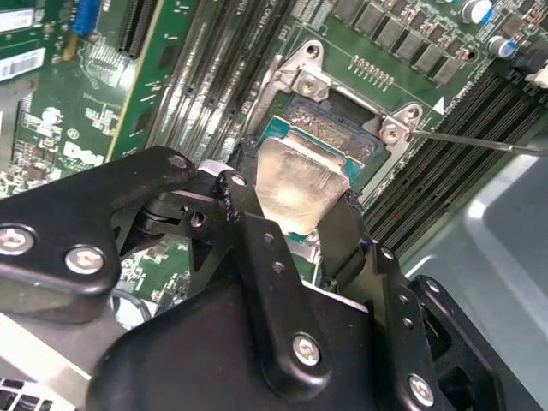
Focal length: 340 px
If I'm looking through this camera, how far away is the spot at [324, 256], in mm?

143 millimeters

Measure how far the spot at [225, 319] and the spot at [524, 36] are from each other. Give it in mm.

165 millimeters

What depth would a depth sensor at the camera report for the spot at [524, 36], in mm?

140 millimeters

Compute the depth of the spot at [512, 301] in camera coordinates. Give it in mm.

148 millimeters

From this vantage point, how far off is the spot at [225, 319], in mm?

67 millimeters

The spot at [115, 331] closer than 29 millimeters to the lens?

no

